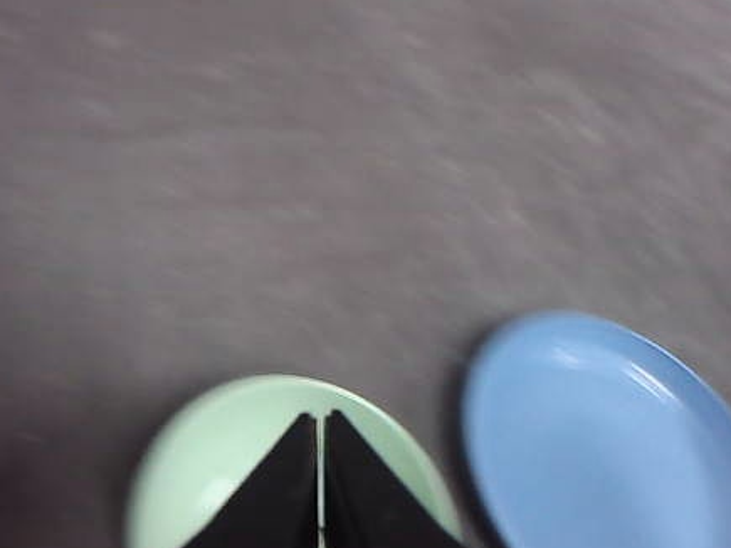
Q: Can you tell how far point [457, 513] is from the camera? Round it. Reply in plain English.
A: The camera sees point [457, 513] at a depth of 40 cm.
Q: Can you tell how far point [662, 547] is from the camera? Round it. Reply in plain English.
A: The camera sees point [662, 547] at a depth of 43 cm.
Q: Can you tell how far point [133, 500] is from the camera? Round it. Reply in plain English.
A: The camera sees point [133, 500] at a depth of 35 cm.
